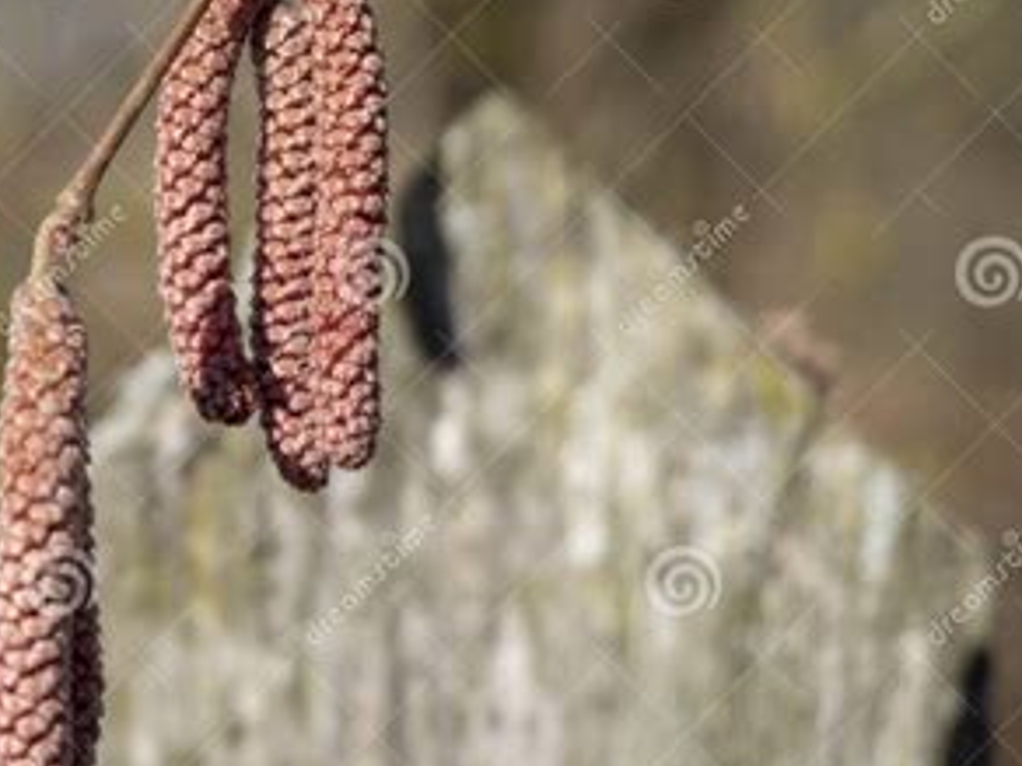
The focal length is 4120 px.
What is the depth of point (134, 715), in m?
0.448
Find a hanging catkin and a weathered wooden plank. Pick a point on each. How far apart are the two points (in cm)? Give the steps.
Hanging catkin: pixel (43, 631), depth ~ 30.0 cm
Weathered wooden plank: pixel (530, 631), depth ~ 45.0 cm
Gap in the image plane ~ 4.7 cm
Depth gap = 45.0 - 30.0 = 15.0 cm
Total distance = sqrt(gap in the image plane**2 + depth gap**2) = sqrt(4.7**2 + 15.0**2) = 15.7 cm
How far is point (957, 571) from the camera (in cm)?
45.6
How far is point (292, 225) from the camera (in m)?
0.313
